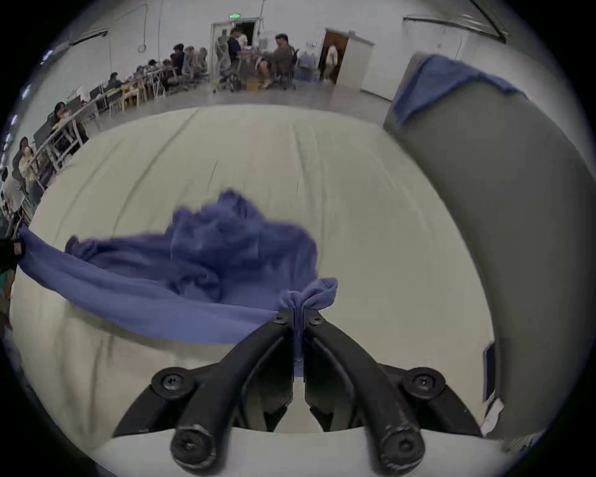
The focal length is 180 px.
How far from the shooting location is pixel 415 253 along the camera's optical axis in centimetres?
31.7

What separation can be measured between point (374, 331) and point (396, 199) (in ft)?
1.082

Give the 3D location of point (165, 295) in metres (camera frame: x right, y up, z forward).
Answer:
(-0.134, -0.057, 0.140)

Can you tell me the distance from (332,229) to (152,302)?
288 mm

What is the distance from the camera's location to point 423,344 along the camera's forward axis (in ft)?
0.708

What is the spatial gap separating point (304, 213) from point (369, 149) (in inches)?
16.52

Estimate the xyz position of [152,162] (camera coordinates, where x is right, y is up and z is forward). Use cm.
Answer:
(-40.2, 21.0, 34.9)

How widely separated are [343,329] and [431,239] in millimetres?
315

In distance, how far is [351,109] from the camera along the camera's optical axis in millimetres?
2846

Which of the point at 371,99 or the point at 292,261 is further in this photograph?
the point at 371,99

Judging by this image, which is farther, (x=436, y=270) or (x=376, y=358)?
(x=436, y=270)

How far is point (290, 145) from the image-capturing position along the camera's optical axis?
1.501 ft

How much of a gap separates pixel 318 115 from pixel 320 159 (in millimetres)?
399

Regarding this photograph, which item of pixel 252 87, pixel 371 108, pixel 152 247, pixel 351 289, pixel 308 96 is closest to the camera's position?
pixel 152 247

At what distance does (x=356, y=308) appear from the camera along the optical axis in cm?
24.2

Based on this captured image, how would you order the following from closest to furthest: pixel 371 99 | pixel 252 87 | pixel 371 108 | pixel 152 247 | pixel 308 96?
pixel 152 247 < pixel 252 87 < pixel 308 96 < pixel 371 108 < pixel 371 99

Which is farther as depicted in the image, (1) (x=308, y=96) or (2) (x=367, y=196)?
(1) (x=308, y=96)

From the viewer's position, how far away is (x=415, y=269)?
0.970 feet

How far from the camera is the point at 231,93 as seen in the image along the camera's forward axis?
2385 mm

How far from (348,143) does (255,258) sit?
0.509 metres

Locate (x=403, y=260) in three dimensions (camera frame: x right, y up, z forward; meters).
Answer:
(0.204, -0.042, 0.302)

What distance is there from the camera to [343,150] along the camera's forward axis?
49.5cm

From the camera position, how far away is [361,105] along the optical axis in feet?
11.028
